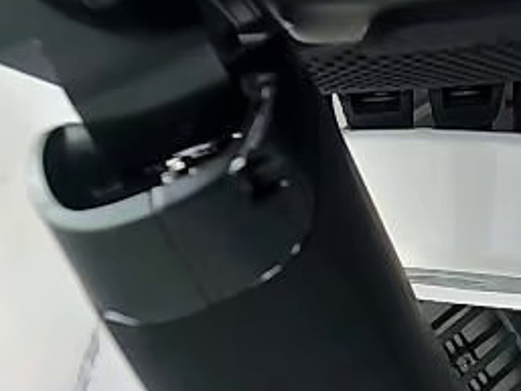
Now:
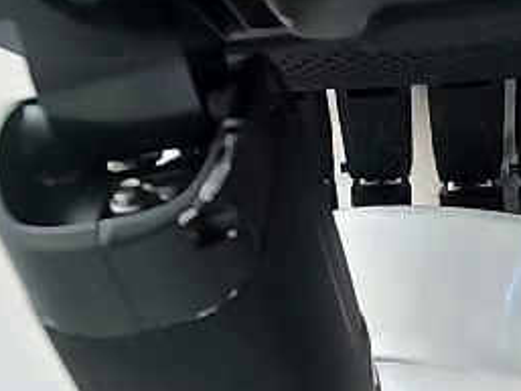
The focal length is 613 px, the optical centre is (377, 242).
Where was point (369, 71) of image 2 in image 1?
on the gripper
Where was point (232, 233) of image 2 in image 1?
on the gripper
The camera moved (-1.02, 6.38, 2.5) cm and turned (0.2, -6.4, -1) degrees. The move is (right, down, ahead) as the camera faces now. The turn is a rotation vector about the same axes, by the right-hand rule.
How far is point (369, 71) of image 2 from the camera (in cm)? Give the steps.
Match in image 1: it moves with the camera, so can't triangulate
Depth by eye ≈ 9.3 cm
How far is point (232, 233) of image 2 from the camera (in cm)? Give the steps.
Match in image 1: it moves with the camera, so can't triangulate
Depth by eye ≈ 5.5 cm
